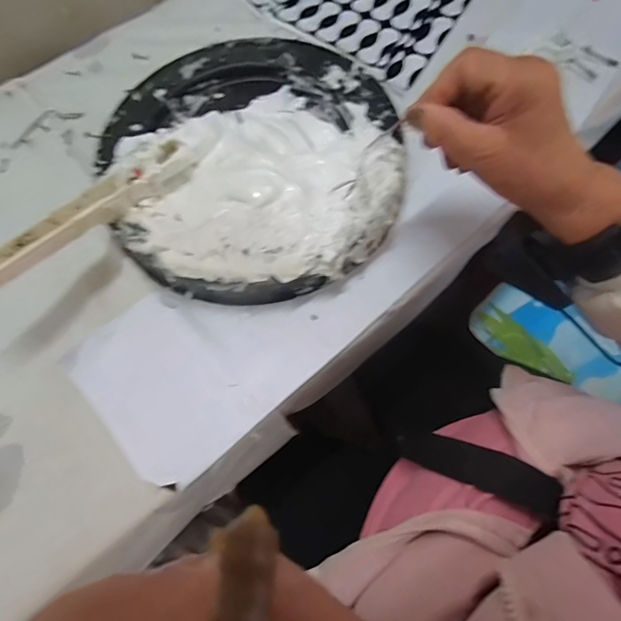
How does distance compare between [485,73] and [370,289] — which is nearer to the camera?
[485,73]

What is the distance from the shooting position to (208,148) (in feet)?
1.15

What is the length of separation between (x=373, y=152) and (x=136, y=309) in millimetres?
244

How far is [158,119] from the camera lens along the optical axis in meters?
0.38

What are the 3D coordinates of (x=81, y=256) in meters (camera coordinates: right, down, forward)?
(-0.210, -0.049, 0.358)

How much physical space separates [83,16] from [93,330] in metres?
0.42

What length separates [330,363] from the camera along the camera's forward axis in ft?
1.07

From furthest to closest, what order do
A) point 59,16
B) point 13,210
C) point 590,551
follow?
point 59,16 > point 13,210 > point 590,551

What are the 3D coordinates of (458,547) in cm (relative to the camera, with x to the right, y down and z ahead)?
(8.8, 14.1, 23.2)

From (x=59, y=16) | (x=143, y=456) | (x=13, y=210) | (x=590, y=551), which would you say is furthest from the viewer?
(x=59, y=16)

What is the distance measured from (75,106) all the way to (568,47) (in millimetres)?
564

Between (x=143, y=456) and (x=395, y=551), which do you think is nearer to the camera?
(x=395, y=551)

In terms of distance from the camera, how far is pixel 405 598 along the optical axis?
0.23 meters

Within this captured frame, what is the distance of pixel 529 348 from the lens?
553mm

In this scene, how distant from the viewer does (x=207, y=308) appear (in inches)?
13.19

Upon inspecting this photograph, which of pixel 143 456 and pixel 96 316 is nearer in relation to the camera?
pixel 143 456

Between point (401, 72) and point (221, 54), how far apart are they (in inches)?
8.07

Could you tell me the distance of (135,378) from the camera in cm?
31.1

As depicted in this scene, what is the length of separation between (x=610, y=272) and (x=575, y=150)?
0.09 meters

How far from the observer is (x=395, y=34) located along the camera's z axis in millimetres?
476

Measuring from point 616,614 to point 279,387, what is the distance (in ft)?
0.73

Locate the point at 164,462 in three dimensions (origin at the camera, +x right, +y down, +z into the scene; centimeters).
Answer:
(-11.0, 11.4, 29.4)

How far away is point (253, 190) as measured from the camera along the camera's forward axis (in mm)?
321
